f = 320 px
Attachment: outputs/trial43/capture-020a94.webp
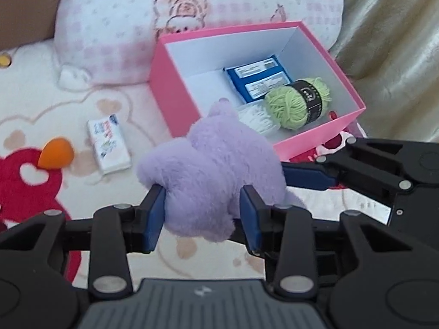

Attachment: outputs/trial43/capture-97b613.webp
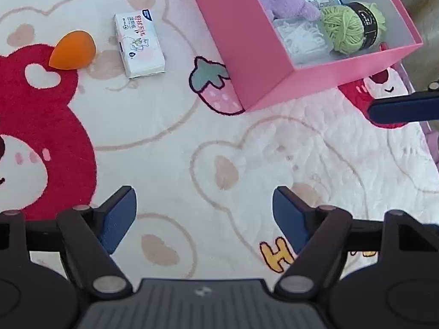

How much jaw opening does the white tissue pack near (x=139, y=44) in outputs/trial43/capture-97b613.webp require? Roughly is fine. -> Approximately 0.04 m.
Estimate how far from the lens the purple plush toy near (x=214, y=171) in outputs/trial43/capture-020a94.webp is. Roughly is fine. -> About 0.16 m.
